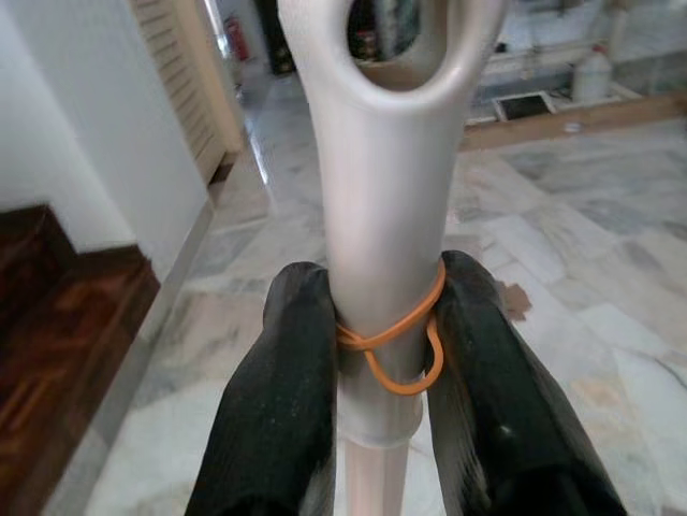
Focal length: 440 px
* **depth of pixel 641,315 (mm):** 1058
* **closer: pixel 52,489 or pixel 61,71:** pixel 52,489
* **nearer the camera, pixel 46,412 or pixel 560,292:** pixel 46,412
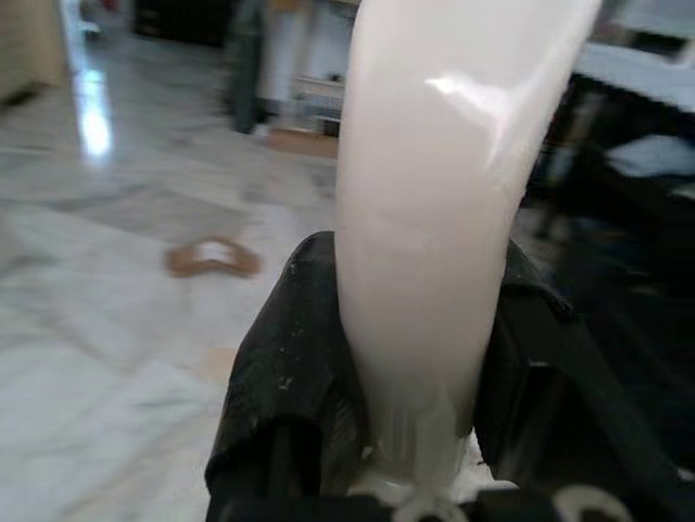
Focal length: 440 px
* **depth of pixel 57,381 (mm):** 888
* **closer: pixel 352,369 or pixel 51,492:** pixel 352,369
* **nearer the camera, pixel 77,340 or pixel 83,457:** pixel 83,457
